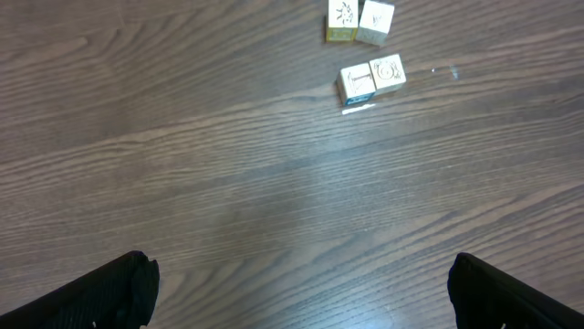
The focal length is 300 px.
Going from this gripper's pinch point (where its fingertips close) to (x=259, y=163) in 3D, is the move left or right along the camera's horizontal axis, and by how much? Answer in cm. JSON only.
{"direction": "left", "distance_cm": 3.5}

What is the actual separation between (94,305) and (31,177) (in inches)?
13.80

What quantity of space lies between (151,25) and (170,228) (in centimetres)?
22.8

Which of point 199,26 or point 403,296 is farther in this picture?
point 199,26

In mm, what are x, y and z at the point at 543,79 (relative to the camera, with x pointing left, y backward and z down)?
(-272, -318, -93)

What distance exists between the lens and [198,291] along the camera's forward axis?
0.31 m

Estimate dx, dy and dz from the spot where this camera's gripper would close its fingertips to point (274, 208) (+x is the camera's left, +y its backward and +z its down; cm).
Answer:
(1.9, -22.1, 1.3)

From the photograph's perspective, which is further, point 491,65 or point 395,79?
point 491,65

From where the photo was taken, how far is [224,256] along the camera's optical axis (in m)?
0.31

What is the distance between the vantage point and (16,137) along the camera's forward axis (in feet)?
1.07

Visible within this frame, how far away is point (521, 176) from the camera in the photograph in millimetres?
313

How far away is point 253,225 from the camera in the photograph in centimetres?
31.6

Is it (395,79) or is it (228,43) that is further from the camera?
(228,43)

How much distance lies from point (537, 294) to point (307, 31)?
1.043 feet

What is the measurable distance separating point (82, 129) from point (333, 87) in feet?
0.92

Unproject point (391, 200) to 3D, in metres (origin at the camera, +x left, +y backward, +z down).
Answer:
(-0.104, -0.314, 0.037)

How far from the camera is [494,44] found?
0.32m

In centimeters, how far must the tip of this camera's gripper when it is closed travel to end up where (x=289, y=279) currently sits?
23.3

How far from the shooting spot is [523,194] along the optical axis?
1.022 ft

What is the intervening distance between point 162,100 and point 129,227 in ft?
0.47

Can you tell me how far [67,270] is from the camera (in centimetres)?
31.7

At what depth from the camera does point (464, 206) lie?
312 millimetres

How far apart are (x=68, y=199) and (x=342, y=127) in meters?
0.31

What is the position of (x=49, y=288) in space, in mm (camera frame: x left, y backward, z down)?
(262, -316, 132)

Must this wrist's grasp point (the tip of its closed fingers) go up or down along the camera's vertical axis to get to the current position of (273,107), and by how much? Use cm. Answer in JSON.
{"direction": "up", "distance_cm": 9.7}
